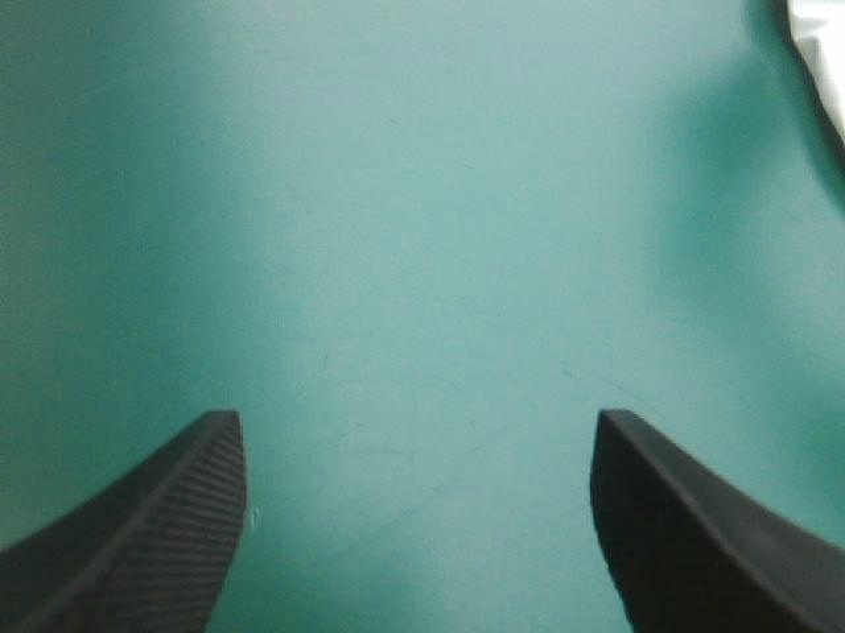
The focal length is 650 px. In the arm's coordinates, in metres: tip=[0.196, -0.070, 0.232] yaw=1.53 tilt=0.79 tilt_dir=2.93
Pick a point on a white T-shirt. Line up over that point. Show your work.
White T-shirt: at (820, 52)
Spot straight below the gripper: (357, 520)
Error right in the picture ≈ 0.282 m
Error up in the picture ≈ 0.272 m
Picture right, in the arm's axes = (cos(yaw), sin(yaw)) = (cos(1.53), sin(1.53)) = (0.041, 0.999)
Picture up, in the arm's axes = (-sin(yaw), cos(yaw)) = (-0.999, 0.041)
Move = error right · picture right + error up · picture up = 0.282 · (0.041, 0.999) + 0.272 · (-0.999, 0.041) = (-0.260, 0.293) m
New position = tip + move = (0.196, -0.070) + (-0.260, 0.293) = (-0.064, 0.223) m
Length of the move = √((-0.260)² + 0.293²) = 0.392 m
Already lined up (within 0.02 m)? 0.392 ≥ 0.02, so no
